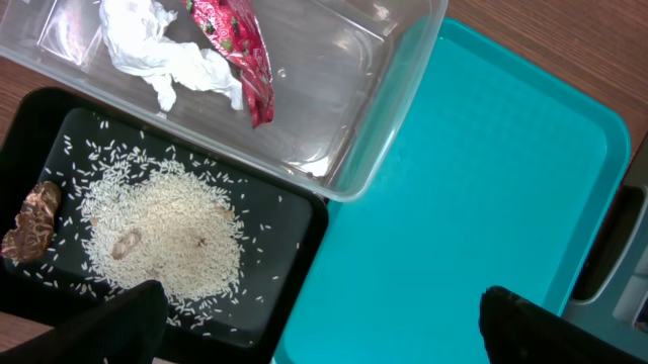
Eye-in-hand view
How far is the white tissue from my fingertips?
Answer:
0.265m
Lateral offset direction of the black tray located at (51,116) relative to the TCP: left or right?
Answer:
left
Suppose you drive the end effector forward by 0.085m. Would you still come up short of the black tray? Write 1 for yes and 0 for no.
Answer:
1
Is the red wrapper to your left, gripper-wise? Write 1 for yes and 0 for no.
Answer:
1
